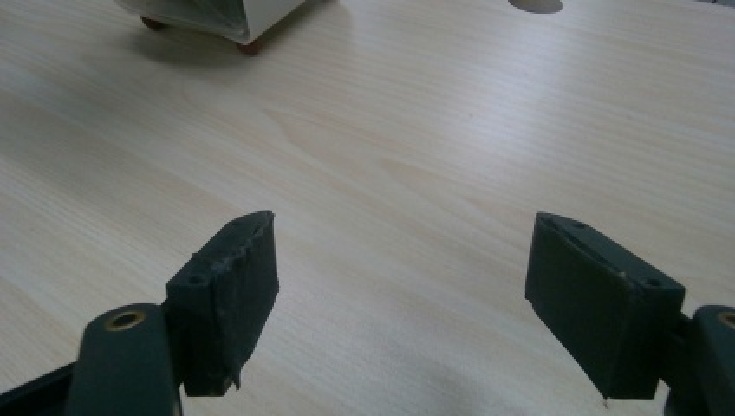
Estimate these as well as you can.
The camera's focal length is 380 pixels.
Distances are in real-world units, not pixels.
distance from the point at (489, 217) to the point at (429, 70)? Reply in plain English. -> ~131mm
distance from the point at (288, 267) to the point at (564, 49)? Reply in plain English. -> ~268mm
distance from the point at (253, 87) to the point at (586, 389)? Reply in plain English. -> ~243mm
